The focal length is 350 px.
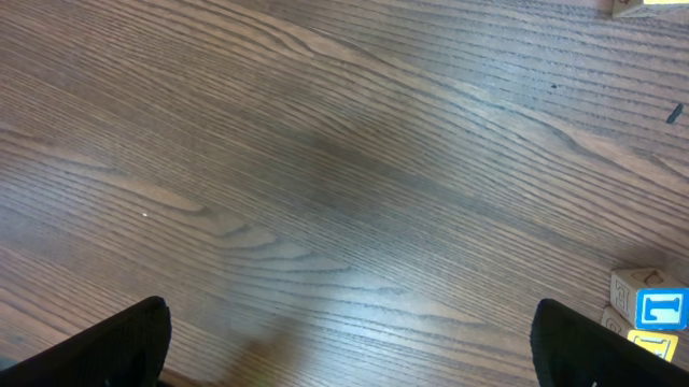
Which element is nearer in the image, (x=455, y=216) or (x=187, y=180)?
(x=455, y=216)

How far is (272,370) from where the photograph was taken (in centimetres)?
33.1

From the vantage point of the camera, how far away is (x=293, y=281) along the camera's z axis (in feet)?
1.00

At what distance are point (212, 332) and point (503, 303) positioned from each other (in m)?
0.26

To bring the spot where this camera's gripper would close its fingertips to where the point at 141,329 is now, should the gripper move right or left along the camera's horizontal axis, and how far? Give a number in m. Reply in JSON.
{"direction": "left", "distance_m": 0.048}

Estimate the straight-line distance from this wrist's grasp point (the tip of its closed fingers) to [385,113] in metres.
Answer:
0.19

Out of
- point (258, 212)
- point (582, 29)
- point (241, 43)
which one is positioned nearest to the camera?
point (582, 29)

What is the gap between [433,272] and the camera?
0.927 ft

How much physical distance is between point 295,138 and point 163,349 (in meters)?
0.20

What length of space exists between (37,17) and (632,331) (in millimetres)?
511

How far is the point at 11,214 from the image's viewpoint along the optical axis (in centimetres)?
33.5

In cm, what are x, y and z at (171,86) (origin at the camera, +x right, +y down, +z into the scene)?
(-14.1, -8.7, 27.9)

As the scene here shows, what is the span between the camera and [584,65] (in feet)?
0.76

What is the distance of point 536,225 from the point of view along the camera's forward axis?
261 millimetres

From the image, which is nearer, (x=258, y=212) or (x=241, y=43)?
(x=241, y=43)

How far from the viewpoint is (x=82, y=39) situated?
281 millimetres

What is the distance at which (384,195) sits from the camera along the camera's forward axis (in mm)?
273

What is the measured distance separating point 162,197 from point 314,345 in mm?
190

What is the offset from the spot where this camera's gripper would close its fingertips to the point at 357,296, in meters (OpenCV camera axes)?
(0.010, 0.053, 0.203)

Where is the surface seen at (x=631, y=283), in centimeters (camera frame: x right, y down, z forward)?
(19.8, 6.2, 24.1)

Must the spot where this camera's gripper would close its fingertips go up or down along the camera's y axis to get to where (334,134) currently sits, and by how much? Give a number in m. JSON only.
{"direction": "up", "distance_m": 0.079}

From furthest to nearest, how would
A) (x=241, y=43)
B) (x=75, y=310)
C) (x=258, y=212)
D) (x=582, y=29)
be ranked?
(x=75, y=310)
(x=258, y=212)
(x=241, y=43)
(x=582, y=29)

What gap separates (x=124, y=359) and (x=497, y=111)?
0.25m

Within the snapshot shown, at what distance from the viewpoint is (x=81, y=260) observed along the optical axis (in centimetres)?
33.6

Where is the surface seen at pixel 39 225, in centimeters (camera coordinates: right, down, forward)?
(-29.6, 3.0, 33.3)

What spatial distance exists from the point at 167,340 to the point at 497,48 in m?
0.25

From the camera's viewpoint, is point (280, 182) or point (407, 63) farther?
point (280, 182)
